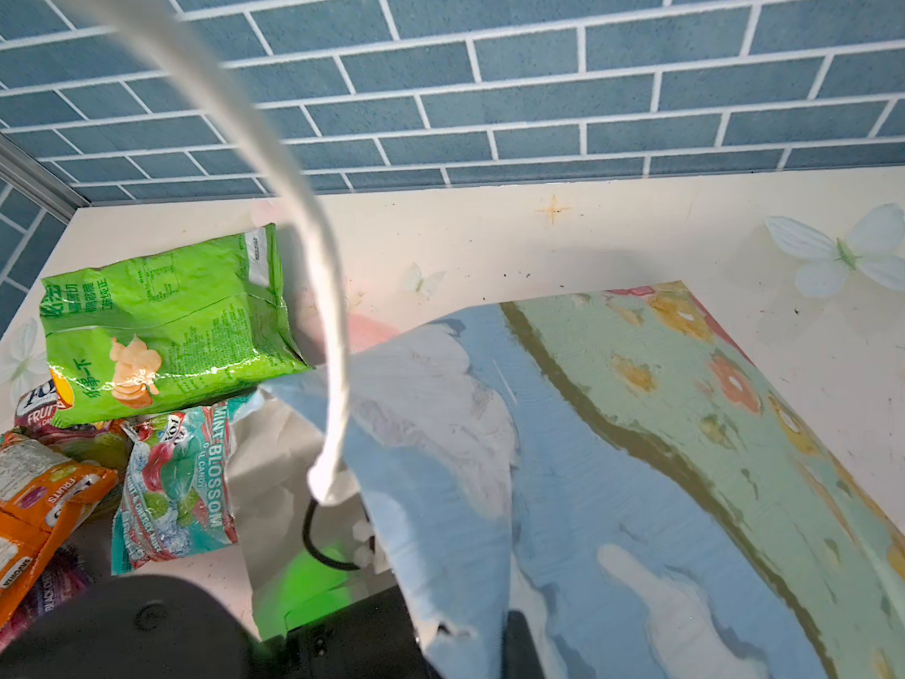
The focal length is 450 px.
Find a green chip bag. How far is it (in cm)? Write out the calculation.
Pixel: (165, 330)
Edges: (147, 256), (183, 408)
Size in pixels = sqrt((183 - 147)^2 + (408 - 256)^2) = 156 px
Real size ≈ 13.5 cm
Distance from the camera = focal length * real size / size in pixels = 450 * 13.5 / 156 = 38.9 cm
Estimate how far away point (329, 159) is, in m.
0.50
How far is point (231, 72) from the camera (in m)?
0.43
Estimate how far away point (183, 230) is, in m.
0.55
